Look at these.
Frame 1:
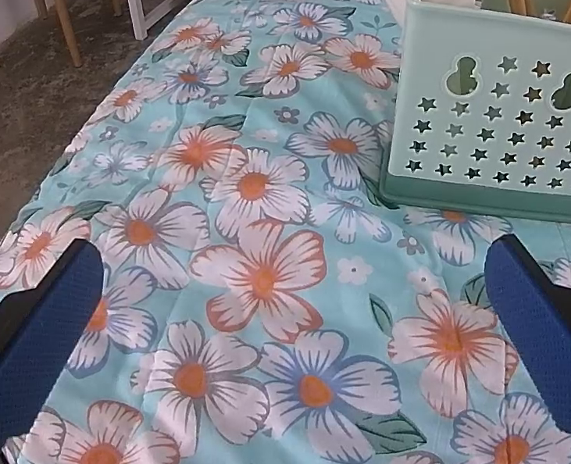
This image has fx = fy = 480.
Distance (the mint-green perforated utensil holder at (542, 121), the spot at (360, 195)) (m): 0.12
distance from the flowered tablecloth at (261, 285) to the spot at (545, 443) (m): 0.17
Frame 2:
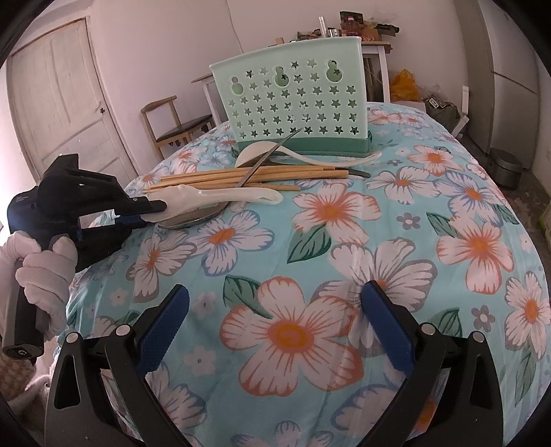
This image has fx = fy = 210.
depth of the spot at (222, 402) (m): 0.07
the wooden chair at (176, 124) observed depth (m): 1.56
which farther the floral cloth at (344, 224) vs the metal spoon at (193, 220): metal spoon
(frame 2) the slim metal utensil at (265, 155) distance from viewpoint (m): 0.22
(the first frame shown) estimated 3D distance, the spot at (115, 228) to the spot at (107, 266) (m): 0.02
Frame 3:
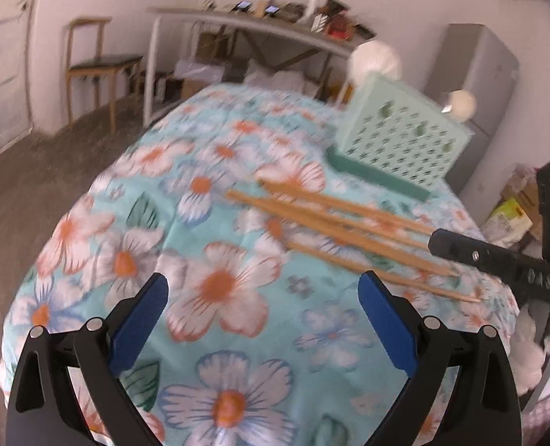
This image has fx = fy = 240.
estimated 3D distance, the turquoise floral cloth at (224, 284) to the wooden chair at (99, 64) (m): 1.39
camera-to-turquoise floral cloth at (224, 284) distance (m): 0.13
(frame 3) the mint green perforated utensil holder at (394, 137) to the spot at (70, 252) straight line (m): 0.35
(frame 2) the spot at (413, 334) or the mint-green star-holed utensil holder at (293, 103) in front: spot at (413, 334)
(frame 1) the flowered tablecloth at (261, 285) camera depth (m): 0.26
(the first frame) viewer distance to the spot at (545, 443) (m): 0.19
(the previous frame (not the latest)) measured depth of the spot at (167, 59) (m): 1.26
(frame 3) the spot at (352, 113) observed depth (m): 0.26
